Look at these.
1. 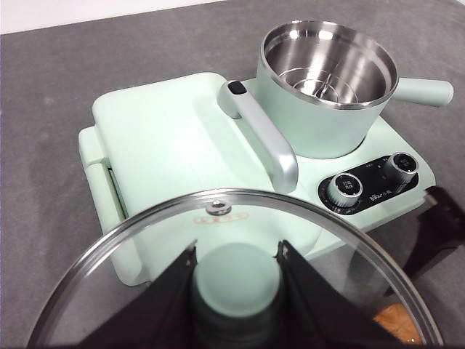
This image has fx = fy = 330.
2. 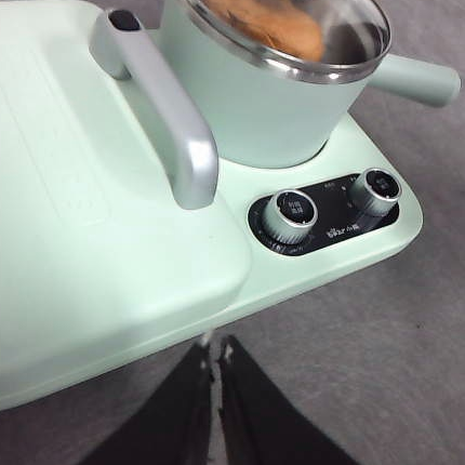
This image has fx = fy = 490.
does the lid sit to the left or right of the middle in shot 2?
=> right
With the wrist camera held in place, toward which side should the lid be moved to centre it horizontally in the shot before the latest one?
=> right
